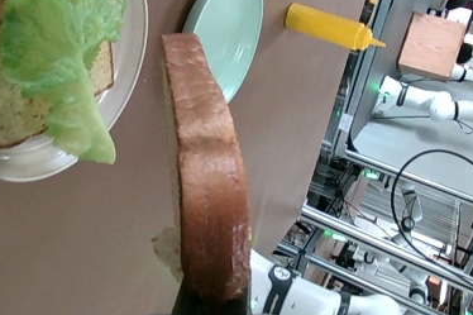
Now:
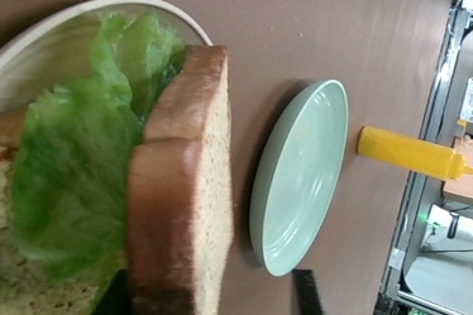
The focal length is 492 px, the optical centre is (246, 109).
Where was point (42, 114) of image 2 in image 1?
[13, 2]
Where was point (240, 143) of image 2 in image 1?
[163, 22]
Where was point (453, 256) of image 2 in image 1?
[401, 121]
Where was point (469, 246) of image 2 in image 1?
[415, 112]
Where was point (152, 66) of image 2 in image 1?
out of view
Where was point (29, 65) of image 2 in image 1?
out of view
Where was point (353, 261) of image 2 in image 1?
[288, 118]
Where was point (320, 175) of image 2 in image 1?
[241, 43]
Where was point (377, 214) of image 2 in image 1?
[314, 80]
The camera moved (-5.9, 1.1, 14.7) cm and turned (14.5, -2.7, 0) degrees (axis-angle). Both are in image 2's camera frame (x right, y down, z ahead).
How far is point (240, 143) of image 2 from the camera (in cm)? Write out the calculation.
In image 1: (163, 22)
Lens distortion: small
Without the rotation = (163, 22) rotated by (-14.5, 2.7, 0) degrees = (188, 148)
Shift in x = 188 − 240 = -52 px
Pixels from centre = 188 − 246 = -58 px
Depth = (focal length × move right − pixels from centre × move ahead) / shift = (492 × (-5.9) − (-58) × 14.7) / (-52) = (-2902.8 − (-852.6)) / (-52) = -2050.2 / (-52) = 39.4 cm
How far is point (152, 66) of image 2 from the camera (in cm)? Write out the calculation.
In image 1: out of view, so can't triangulate
Depth ≈ 20.5 cm
